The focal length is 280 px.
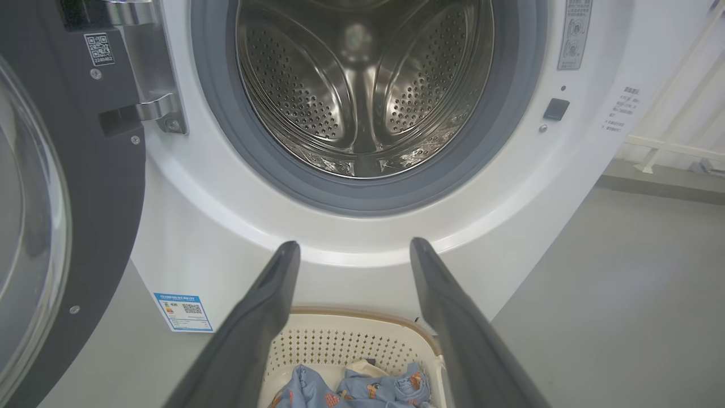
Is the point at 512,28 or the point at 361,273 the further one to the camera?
the point at 361,273

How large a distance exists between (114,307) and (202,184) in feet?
1.32

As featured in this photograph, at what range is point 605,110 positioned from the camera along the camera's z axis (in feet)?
0.92

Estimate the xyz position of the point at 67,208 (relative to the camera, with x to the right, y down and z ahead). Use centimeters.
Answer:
(-20.8, 0.7, 19.1)

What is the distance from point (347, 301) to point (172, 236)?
0.864 feet

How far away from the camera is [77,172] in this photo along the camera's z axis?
0.19 meters

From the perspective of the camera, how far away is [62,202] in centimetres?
18.8

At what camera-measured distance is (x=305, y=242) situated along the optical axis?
38.5cm

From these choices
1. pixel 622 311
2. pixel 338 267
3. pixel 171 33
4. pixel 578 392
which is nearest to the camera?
pixel 171 33

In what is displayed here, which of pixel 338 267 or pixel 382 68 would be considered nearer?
pixel 338 267

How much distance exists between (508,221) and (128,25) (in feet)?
1.43

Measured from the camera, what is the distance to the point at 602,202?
1.11 m

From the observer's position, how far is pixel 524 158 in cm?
32.8

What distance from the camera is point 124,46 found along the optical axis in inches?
8.11

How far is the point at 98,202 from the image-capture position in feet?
0.70

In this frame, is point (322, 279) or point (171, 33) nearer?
point (171, 33)

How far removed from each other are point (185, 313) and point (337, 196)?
32.3 cm

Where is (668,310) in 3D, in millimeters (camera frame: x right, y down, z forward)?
(801, 291, 688)

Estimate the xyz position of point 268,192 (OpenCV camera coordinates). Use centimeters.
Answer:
(-11.0, -0.7, 33.5)

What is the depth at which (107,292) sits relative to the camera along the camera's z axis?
24.4 cm

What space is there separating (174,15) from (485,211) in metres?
0.38

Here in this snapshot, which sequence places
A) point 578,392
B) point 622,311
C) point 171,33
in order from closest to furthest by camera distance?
1. point 171,33
2. point 578,392
3. point 622,311

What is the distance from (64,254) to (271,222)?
0.635 feet
